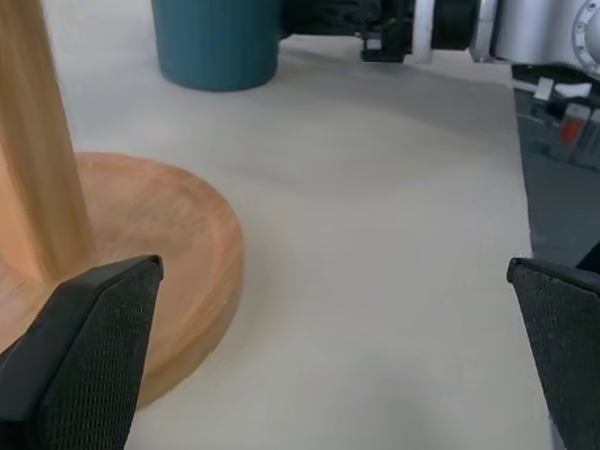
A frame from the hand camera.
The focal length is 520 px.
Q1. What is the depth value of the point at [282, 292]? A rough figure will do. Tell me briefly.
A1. Estimated at 7 inches.

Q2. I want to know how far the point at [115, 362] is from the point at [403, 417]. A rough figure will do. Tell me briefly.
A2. roughly 4 inches

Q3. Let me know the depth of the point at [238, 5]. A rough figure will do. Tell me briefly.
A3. The point at [238, 5] sits about 11 inches away.

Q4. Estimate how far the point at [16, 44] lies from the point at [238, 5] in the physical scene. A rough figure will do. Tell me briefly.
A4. Around 7 inches.

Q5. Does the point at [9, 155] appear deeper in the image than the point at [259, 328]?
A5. No.

